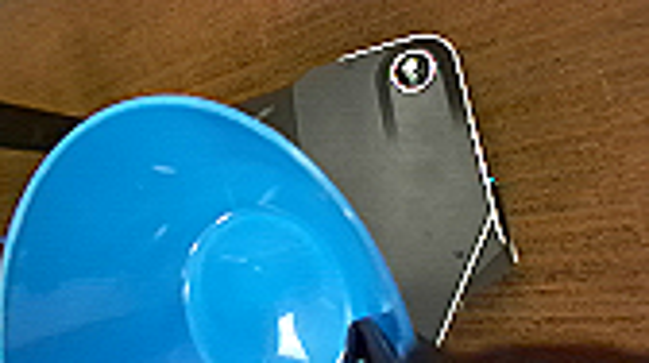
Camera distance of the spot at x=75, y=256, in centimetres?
15.9
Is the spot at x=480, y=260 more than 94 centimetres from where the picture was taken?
no
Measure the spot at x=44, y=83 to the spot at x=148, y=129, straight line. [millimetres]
1186
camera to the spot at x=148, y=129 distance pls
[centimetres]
13.6
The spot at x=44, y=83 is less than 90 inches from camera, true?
yes
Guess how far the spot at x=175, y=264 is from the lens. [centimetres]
18.5
